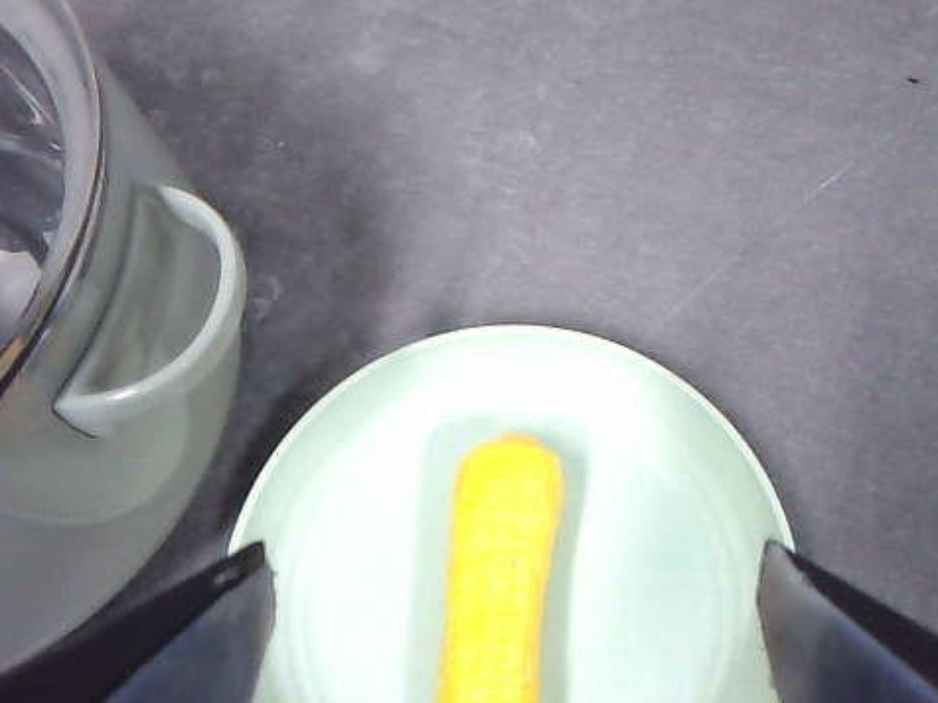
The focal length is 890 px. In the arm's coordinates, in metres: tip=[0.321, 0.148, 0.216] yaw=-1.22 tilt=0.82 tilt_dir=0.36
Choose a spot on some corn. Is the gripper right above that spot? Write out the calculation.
Corn: pixel (498, 621)
Going straight down, the gripper lands at: (514, 701)
Gap right in the picture ≈ -0.006 m
Gap up in the picture ≈ 0.025 m
Picture right, in the arm's axes = (cos(yaw), sin(yaw)) = (cos(-1.22), sin(-1.22)) = (0.344, -0.939)
Picture up, in the arm's axes = (-sin(yaw), cos(yaw)) = (0.939, 0.344)
Move = gap right × picture right + gap up × picture up = -0.006 × (0.344, -0.939) + 0.025 × (0.939, 0.344) = (0.021, 0.014) m
Target = tip + move = (0.321, 0.148) + (0.021, 0.014) = (0.342, 0.162) m
Distance to move = √(0.021² + 0.014²) = 0.025 m
Lined up (within 0.02 m)? 0.025 ≥ 0.02, so no
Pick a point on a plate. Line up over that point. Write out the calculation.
Plate: pixel (680, 494)
Going straight down, the gripper lands at: (514, 701)
Gap right in the picture ≈ 0.063 m
Gap up in the picture ≈ 0.079 m
Picture right, in the arm's axes = (cos(yaw), sin(yaw)) = (cos(-1.22), sin(-1.22)) = (0.344, -0.939)
Picture up, in the arm's axes = (-sin(yaw), cos(yaw)) = (0.939, 0.344)
Move = gap right × picture right + gap up × picture up = 0.063 × (0.344, -0.939) + 0.079 × (0.939, 0.344) = (0.096, -0.032) m
Target = tip + move = (0.321, 0.148) + (0.096, -0.032) = (0.417, 0.116) m
Distance to move = √(0.096² + (-0.032)²) = 0.101 m
Already lined up (within 0.02 m)? 0.101 ≥ 0.02, so no
